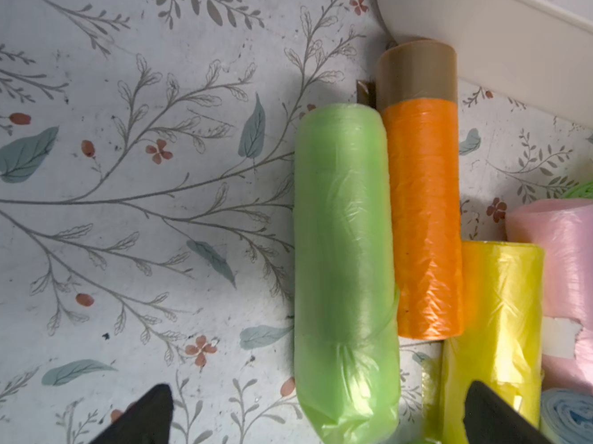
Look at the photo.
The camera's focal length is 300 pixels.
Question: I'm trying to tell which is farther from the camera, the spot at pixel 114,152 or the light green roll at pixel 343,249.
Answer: The spot at pixel 114,152.

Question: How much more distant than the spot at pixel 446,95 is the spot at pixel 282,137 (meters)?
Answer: 0.024 metres.

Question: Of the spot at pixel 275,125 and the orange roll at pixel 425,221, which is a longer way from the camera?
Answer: The spot at pixel 275,125.

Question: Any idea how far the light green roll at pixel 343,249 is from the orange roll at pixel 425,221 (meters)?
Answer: 0.049 metres.

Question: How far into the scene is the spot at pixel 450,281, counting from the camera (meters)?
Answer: 0.150 metres.

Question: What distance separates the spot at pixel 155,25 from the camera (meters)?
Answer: 0.166 metres.

